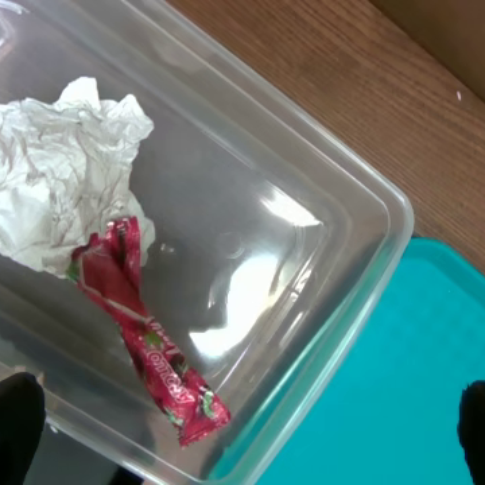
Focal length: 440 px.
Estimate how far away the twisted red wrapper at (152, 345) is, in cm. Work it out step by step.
True size: about 12.9 cm
Edges: (100, 236), (199, 441)
Size in the image = sqrt((199 - 100)^2 + (441 - 236)^2) = 228 px
Depth = focal length * true size / size in the image = 440 * 12.9 / 228 = 24.9 cm
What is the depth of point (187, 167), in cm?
30.6
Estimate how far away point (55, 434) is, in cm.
28.5
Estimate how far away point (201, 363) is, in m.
0.31
